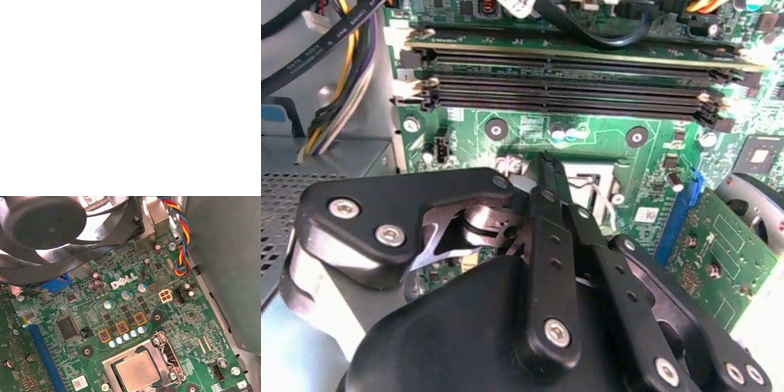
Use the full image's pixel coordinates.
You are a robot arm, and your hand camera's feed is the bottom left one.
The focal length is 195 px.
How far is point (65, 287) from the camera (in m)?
0.194
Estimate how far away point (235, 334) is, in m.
0.184
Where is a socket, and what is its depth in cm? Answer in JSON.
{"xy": [165, 351], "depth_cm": 18.4}
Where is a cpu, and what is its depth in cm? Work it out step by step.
Location: (137, 371)
Edge pixels: (122, 380), (153, 364)
Size in pixels = √((153 − 122)² + (380 − 364)²) = 35 px
True size ≈ 3.2 cm
Distance = focal length × true size ÷ size in pixels = 195 × 3.2 ÷ 35 = 17.8 cm
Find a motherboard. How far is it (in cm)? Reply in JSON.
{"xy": [202, 321], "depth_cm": 18.7}
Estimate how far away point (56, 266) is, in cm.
13.6
